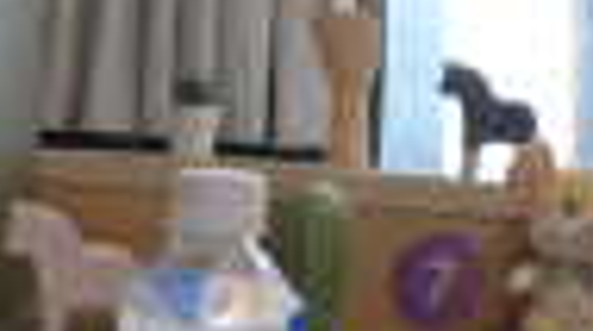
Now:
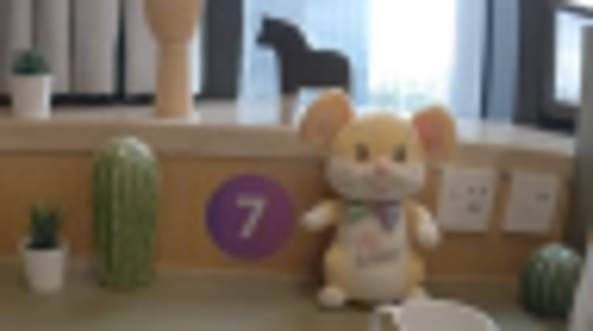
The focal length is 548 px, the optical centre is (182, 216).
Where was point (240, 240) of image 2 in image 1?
[424, 307]
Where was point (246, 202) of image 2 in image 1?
[435, 265]
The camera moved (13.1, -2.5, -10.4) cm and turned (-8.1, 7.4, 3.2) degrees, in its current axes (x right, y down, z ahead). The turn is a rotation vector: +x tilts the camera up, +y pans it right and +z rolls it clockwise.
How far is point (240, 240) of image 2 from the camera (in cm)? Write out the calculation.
Same point in image 1: (424, 307)
Lens distortion: too large to triangulate
Depth by eye ~ 73.5 cm
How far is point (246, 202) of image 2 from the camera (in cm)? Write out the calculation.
Same point in image 1: (435, 265)
Lens distortion: too large to triangulate
Depth by eye ~ 71.9 cm
